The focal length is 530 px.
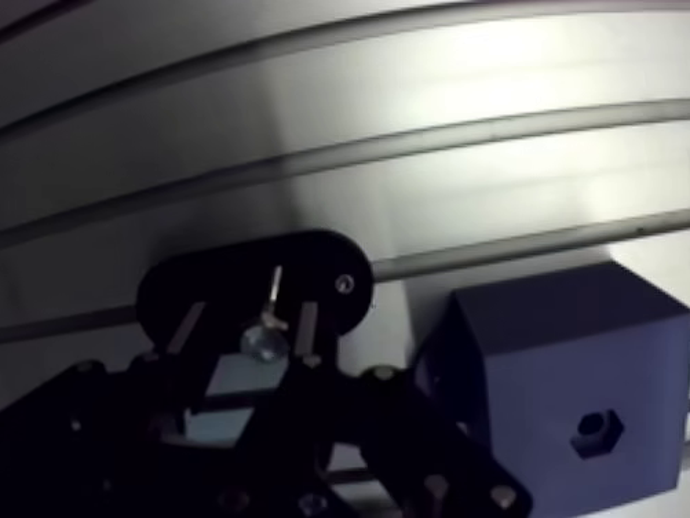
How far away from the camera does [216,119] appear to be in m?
0.207

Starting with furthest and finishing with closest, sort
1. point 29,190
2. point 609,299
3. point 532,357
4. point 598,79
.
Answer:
point 29,190 > point 598,79 > point 609,299 > point 532,357

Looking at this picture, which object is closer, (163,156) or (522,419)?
(522,419)

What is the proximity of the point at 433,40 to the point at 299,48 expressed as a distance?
5.3 cm

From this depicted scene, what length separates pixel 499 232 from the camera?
0.209 meters

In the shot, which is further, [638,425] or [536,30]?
[536,30]

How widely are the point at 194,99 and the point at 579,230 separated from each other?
0.565ft

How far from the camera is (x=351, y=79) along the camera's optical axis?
0.200 meters

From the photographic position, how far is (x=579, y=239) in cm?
21.4

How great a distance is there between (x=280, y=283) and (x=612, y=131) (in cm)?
15.2

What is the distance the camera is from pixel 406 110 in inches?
7.93

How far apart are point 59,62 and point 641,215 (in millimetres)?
271

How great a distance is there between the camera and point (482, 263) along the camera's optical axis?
0.707 feet

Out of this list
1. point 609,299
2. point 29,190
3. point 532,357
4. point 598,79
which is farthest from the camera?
point 29,190

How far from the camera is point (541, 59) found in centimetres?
19.2

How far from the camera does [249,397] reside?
0.782ft

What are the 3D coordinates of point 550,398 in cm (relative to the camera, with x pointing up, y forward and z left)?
(-4.3, 15.1, -6.4)

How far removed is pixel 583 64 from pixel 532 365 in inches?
5.00

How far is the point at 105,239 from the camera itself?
222 mm

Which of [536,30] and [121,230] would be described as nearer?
[536,30]

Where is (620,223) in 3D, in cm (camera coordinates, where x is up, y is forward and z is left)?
(1.6, 21.1, -12.2)

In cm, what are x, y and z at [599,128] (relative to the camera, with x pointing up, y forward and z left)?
(5.5, 19.7, -10.6)

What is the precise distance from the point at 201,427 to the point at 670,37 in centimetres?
28.4
